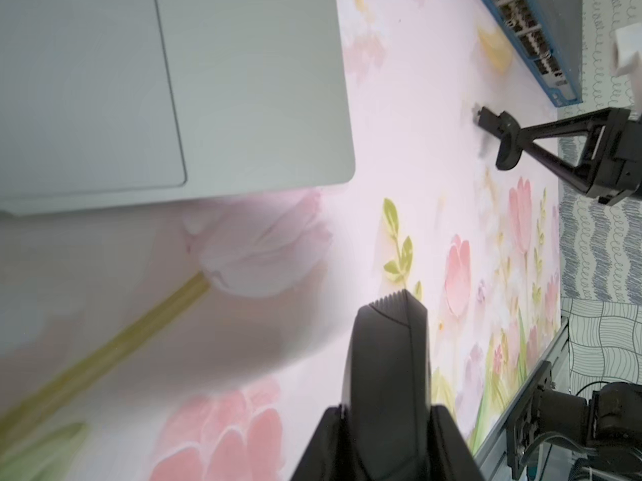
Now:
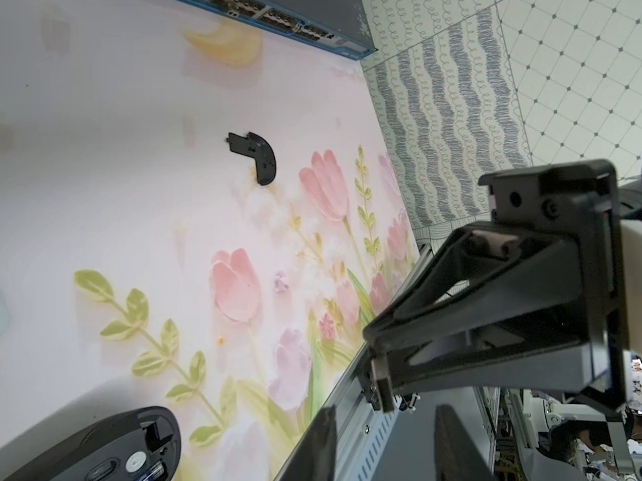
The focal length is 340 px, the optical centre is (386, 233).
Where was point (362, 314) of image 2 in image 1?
[519, 363]
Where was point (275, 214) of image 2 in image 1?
[491, 220]
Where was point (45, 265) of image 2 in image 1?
[372, 181]
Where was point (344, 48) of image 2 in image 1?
[557, 91]
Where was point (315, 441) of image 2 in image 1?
on the gripper
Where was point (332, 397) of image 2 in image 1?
[487, 440]
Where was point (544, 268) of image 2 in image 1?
moved
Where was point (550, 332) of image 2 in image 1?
moved
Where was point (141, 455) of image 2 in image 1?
hidden
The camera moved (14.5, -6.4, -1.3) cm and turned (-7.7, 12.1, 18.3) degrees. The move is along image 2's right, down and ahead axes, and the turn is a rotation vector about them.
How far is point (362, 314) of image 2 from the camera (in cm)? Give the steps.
In image 1: (519, 363)
Lens distortion: small, but non-square pixels can throw off triangulation
Estimated depth ~ 50.8 cm
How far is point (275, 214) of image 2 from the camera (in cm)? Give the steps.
In image 1: (491, 220)
Lens distortion: small
With the camera's turn undone = (491, 220) rotated by (7.7, -12.1, -18.3) degrees = (402, 155)
Shift in x = 402 - 275 = 127 px
Pixels from centre = 402 - 386 = 16 px
Depth = (focal length * move right - pixels from centre * move ahead) / shift = (340 * 14.5 - 16 * (-1.3)) / 127 = (4930 - (-20.8)) / 127 = 4950.8 / 127 = 39.0 cm
